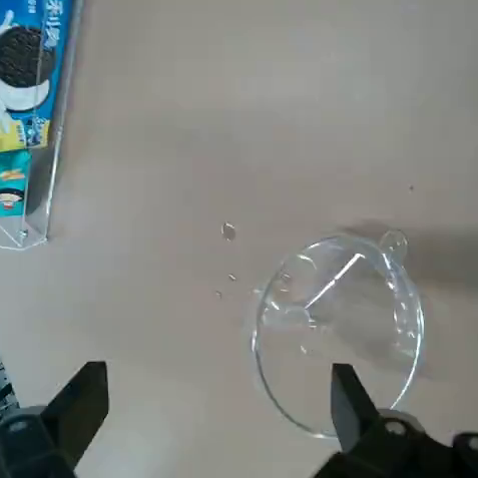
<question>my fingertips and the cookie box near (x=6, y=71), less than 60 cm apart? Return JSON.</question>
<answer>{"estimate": true}</answer>
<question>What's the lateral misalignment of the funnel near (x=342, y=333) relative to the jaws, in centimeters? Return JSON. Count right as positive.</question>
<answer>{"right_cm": 8.0}</answer>
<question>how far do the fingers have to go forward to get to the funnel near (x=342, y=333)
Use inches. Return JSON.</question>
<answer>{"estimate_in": 5.1}</answer>
